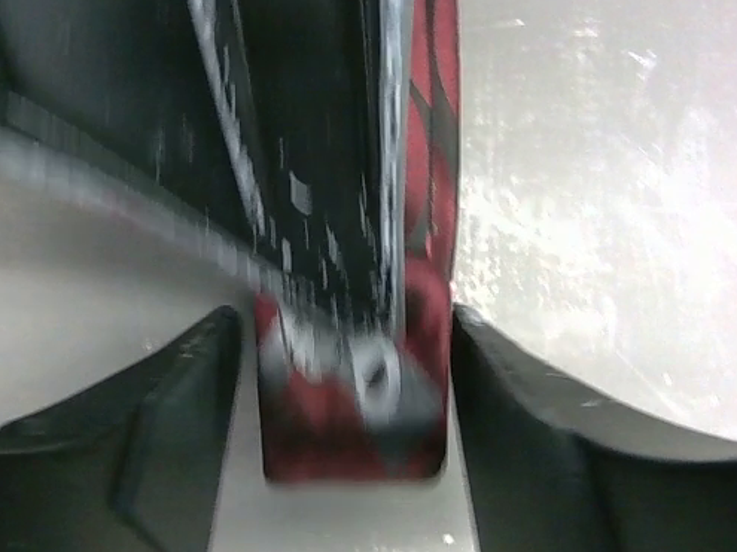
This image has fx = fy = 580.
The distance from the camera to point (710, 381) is 16 cm.
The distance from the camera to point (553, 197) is 15 cm.
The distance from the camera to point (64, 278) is 15 cm.
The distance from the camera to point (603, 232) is 15 cm.
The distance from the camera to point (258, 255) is 10 cm.
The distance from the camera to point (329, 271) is 10 cm.
